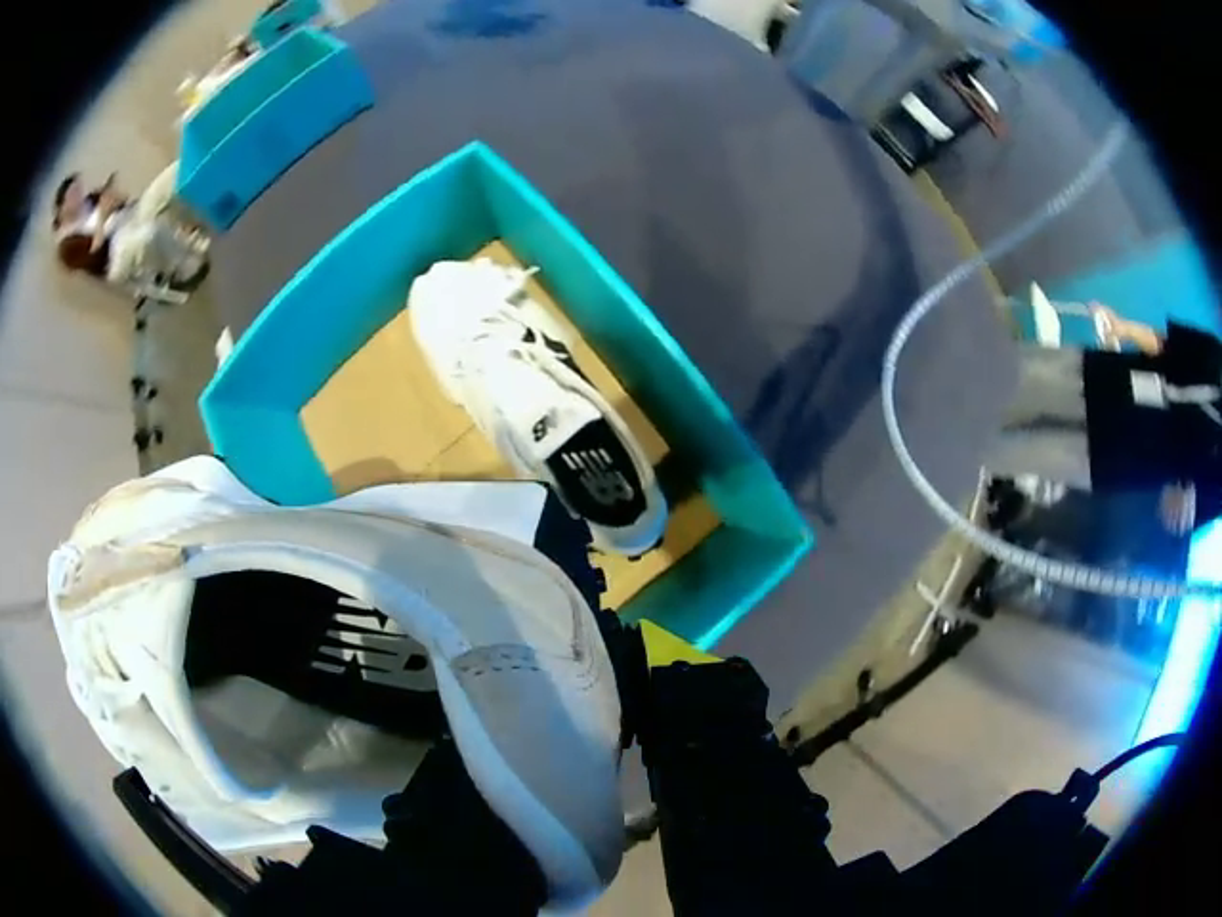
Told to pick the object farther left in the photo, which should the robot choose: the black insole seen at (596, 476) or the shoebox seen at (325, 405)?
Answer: the shoebox
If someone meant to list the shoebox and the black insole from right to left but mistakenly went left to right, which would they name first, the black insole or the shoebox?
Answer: the shoebox
